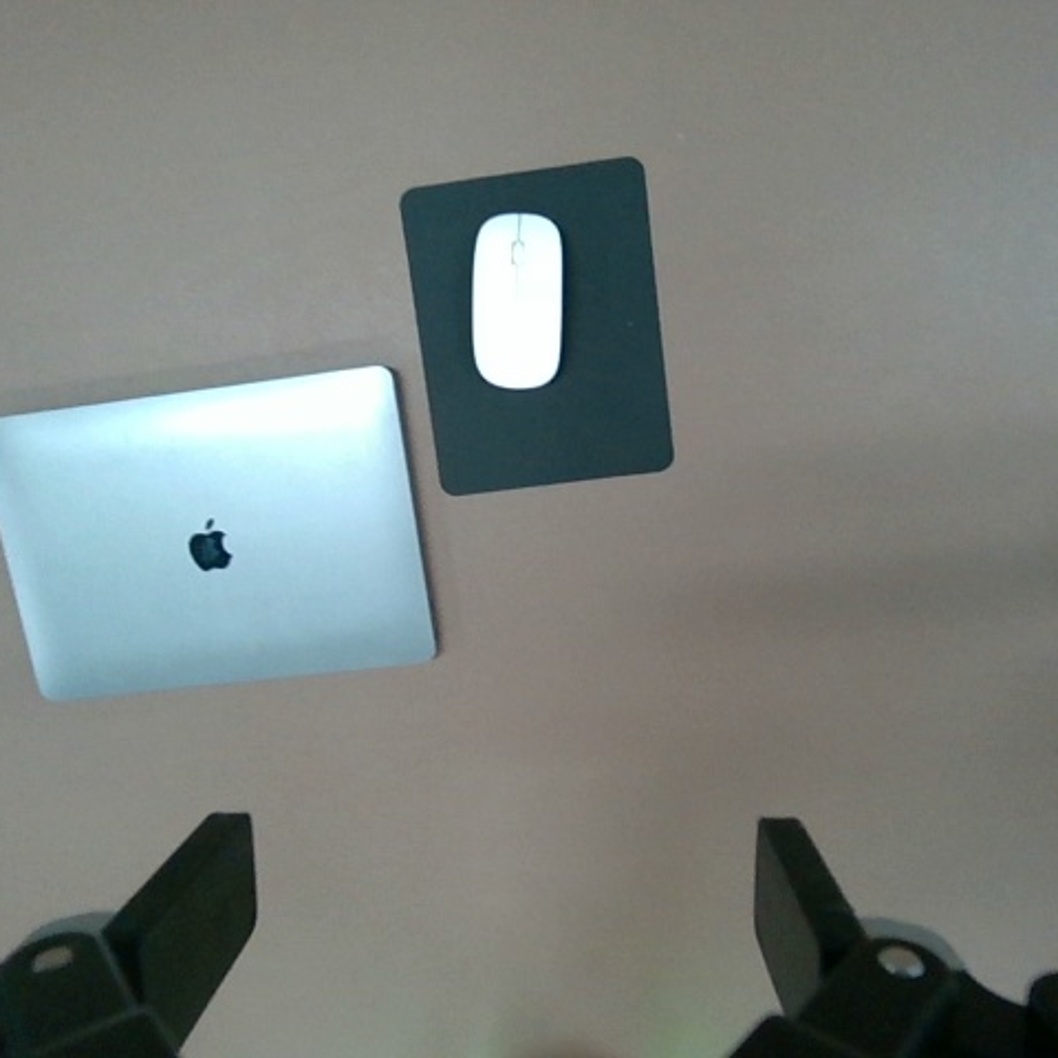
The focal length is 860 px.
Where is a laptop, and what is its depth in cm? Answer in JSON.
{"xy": [201, 538], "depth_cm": 61.1}
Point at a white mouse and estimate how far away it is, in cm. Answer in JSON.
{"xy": [519, 243], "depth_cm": 55.1}
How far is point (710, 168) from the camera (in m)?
0.559
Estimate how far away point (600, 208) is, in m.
0.565
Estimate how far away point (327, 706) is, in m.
0.638
